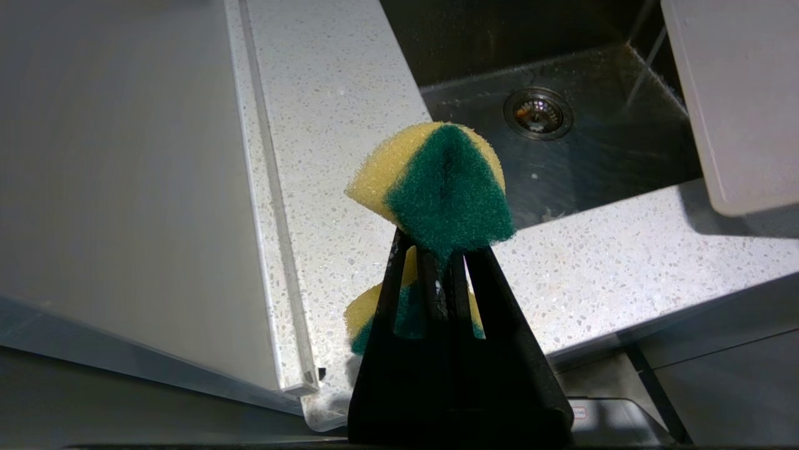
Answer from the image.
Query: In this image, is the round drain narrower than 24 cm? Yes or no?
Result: Yes.
